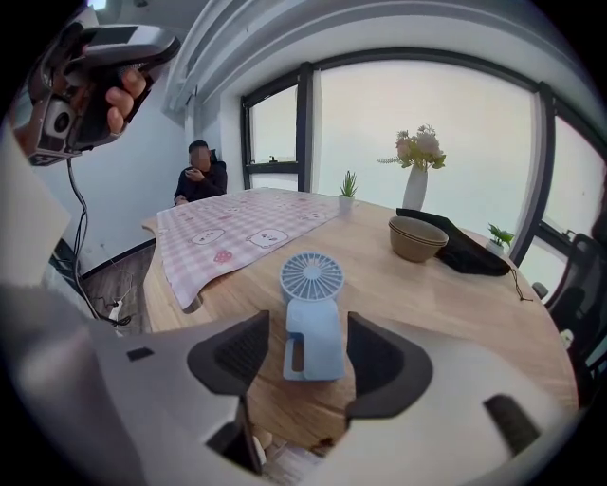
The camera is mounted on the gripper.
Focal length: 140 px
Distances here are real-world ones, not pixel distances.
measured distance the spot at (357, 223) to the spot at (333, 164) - 87.0 centimetres
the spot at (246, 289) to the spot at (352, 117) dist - 121.1 centimetres
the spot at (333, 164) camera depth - 105.1 centimetres
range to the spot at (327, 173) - 111.1 centimetres
